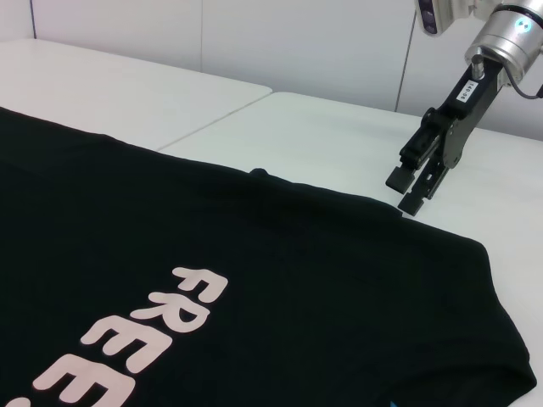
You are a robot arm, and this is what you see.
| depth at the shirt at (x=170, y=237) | 17 in |
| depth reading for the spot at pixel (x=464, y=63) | 31 in |
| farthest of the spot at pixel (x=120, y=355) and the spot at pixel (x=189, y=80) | the spot at pixel (x=189, y=80) |
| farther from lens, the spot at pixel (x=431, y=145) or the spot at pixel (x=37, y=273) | the spot at pixel (x=431, y=145) |
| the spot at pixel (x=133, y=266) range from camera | 16 in |
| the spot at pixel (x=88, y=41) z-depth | 41 in |
